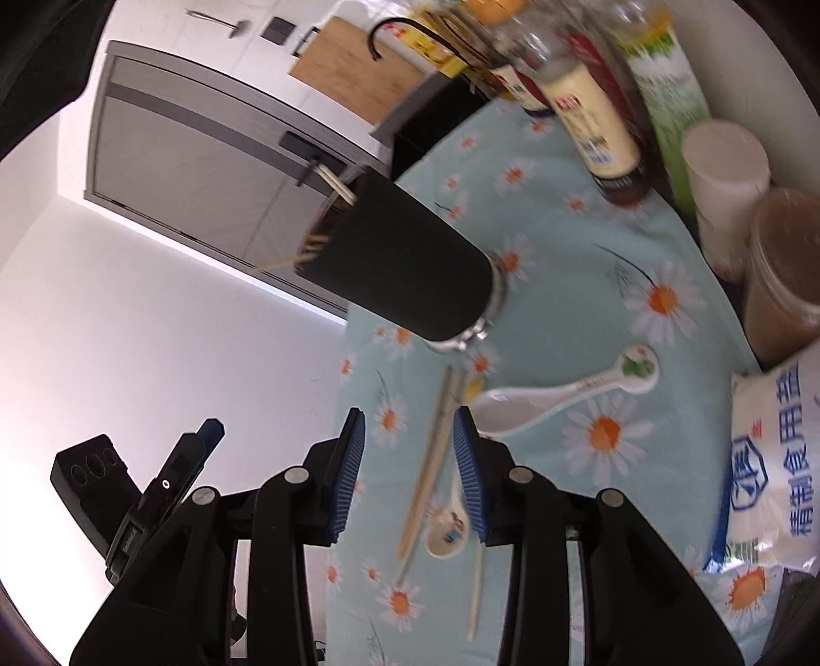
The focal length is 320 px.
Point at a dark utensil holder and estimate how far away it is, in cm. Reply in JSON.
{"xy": [391, 257], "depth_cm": 22.6}
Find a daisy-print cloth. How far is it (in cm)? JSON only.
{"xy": [602, 278], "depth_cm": 20.6}
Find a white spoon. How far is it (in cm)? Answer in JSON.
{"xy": [502, 412], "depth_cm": 22.0}
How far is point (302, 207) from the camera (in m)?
1.218
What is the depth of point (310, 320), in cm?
175.5
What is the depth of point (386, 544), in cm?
27.3
